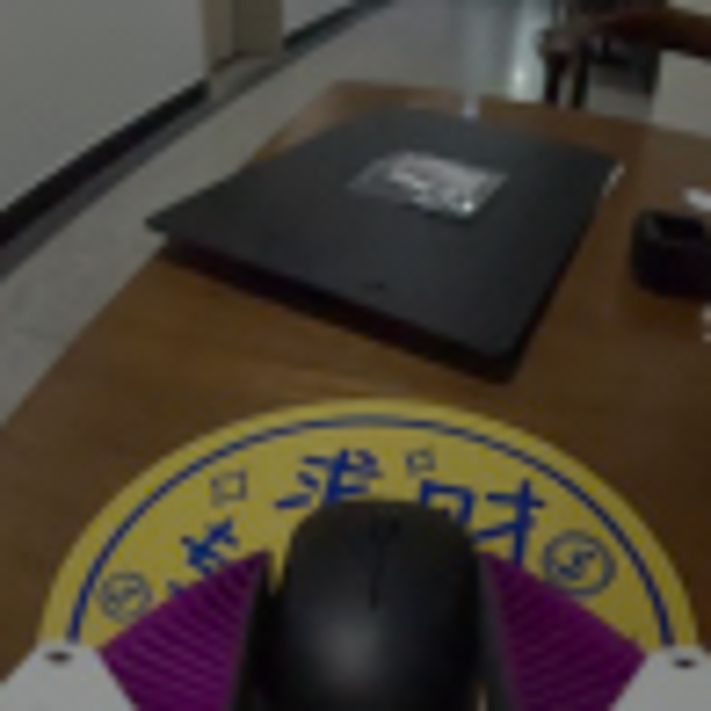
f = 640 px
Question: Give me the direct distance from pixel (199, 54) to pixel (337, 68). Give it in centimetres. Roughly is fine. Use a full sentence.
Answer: The estimated distance from pixel (337, 68) to pixel (199, 54) is 97 cm.

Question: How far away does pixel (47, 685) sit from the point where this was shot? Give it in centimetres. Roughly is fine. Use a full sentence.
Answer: Measured from the camera, pixel (47, 685) is 9 cm away.

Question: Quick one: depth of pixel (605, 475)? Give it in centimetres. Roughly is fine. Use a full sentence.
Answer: From the lens, pixel (605, 475) is about 24 cm away.

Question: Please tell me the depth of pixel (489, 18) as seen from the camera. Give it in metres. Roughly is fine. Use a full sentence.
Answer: Pixel (489, 18) lies at roughly 4.71 m from the camera.

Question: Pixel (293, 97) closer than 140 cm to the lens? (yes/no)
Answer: No.

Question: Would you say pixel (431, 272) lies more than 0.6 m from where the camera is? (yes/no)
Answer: No.

